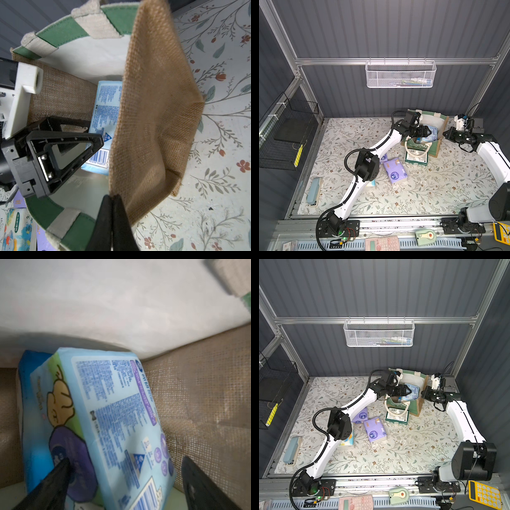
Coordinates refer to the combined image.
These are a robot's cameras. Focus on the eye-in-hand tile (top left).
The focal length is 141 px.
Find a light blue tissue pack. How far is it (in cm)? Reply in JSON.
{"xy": [106, 104], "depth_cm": 22.4}
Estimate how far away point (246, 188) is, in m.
0.218
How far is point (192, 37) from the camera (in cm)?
31.0
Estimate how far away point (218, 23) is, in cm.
28.8
